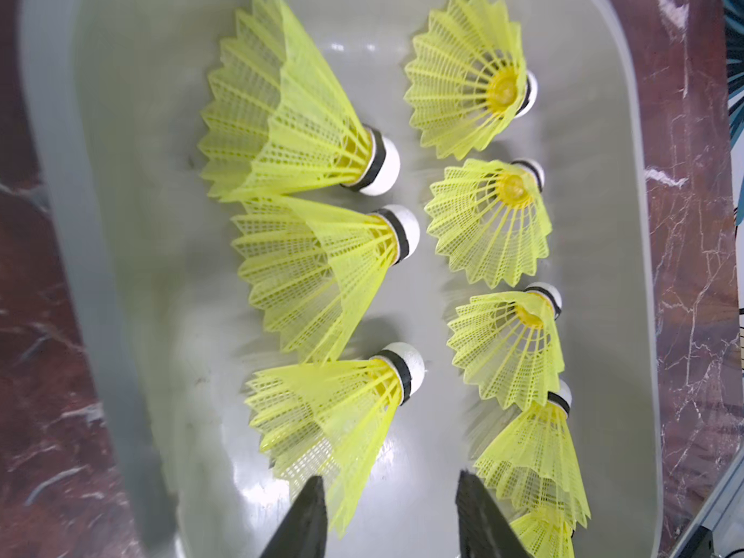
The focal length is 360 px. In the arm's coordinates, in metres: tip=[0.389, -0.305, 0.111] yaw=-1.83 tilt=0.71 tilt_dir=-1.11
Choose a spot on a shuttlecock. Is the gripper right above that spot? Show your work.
Shuttlecock: pixel (322, 422)
Going straight down, the gripper lands at: (336, 439)
Gap right in the picture ≈ -0.005 m
Gap up in the picture ≈ 0.007 m
Picture right, in the arm's axes = (cos(yaw), sin(yaw)) = (cos(-1.83), sin(-1.83)) = (-0.256, -0.967)
Picture up, in the arm's axes = (-sin(yaw), cos(yaw)) = (0.967, -0.256)
Move = gap right × picture right + gap up × picture up = -0.005 × (-0.256, -0.967) + 0.007 × (0.967, -0.256) = (0.008, 0.003) m
New position = tip + move = (0.389, -0.305) + (0.008, 0.003) = (0.397, -0.302) m
Length of the move = √(0.008² + 0.003²) = 0.009 m
Lined up (within 0.02 m)? 0.009 < 0.02, so yes
